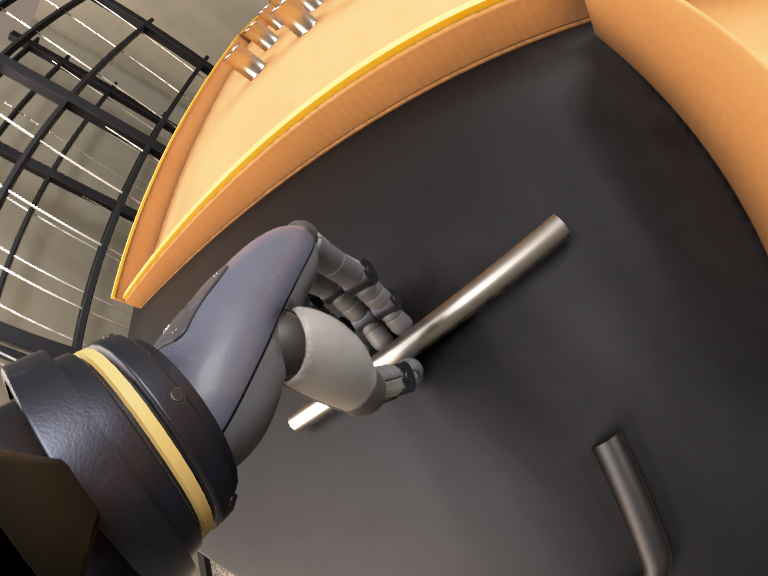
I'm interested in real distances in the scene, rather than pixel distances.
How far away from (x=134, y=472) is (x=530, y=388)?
0.535ft

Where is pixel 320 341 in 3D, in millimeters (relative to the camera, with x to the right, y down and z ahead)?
(-20, 16, 99)

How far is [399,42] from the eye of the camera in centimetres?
22.8

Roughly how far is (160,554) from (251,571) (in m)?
0.296

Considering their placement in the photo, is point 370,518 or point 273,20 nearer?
point 370,518

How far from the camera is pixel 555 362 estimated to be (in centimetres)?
14.7

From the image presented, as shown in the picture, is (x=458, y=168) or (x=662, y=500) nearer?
(x=662, y=500)

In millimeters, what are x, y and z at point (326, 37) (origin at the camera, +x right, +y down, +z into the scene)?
(-115, -500, 512)

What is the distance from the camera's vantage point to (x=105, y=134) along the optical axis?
5.281ft

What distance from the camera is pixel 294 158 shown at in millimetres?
336

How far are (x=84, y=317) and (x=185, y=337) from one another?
118.4cm

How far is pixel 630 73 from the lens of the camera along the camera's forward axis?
0.156m

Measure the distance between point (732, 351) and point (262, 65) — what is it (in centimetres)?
102.5

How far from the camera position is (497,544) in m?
0.127

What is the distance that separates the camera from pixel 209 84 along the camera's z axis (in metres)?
1.007

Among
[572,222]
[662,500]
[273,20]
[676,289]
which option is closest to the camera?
[662,500]

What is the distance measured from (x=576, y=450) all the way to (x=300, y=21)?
3.027 ft

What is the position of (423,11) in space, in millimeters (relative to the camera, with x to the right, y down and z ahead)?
(55, -383, 337)

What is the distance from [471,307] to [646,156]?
5.75 inches

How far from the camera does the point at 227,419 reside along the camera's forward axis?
0.067m

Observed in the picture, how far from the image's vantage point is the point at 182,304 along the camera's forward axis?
18.08 inches

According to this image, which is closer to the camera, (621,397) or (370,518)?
(621,397)

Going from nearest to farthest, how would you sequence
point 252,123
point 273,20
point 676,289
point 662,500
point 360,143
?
point 662,500 < point 676,289 < point 360,143 < point 252,123 < point 273,20
